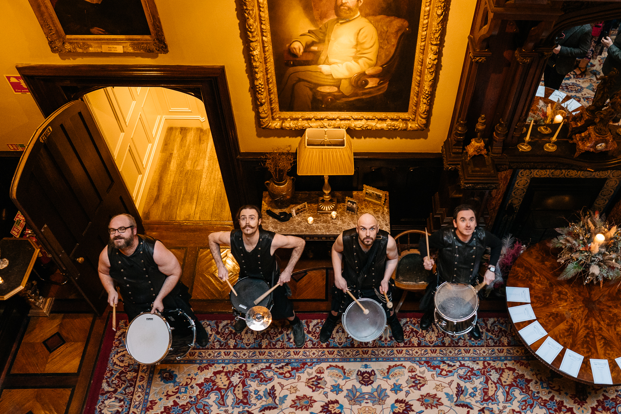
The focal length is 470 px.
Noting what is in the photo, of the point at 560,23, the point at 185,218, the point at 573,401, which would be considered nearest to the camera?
the point at 560,23

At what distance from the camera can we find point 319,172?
4535mm

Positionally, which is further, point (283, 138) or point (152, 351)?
point (283, 138)

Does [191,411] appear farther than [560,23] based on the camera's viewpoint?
Yes

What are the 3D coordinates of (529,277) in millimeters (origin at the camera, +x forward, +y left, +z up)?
(4378, -2065, -665)

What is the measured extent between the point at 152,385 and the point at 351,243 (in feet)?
7.76

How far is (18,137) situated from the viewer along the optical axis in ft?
15.6

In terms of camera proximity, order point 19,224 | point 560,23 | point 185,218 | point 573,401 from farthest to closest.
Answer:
point 185,218 > point 19,224 > point 573,401 > point 560,23

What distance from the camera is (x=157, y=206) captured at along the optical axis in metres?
6.35

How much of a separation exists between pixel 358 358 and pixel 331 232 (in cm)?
128

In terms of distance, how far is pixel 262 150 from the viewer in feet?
16.3

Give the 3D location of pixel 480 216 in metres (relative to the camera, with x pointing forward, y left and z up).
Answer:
(4.85, -1.77, -0.10)

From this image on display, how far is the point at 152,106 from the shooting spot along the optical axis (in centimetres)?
721

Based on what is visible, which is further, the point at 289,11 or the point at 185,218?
the point at 185,218

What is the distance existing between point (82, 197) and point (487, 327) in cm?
425

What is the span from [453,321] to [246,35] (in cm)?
301

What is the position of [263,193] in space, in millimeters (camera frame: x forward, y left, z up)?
(5213, 525, 147)

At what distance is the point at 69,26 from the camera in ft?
13.0

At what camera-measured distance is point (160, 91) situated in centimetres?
716

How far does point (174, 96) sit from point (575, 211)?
18.9 ft

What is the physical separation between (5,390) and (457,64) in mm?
5220

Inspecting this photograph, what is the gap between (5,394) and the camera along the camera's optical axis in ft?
14.5

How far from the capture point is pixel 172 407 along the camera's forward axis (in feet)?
14.0
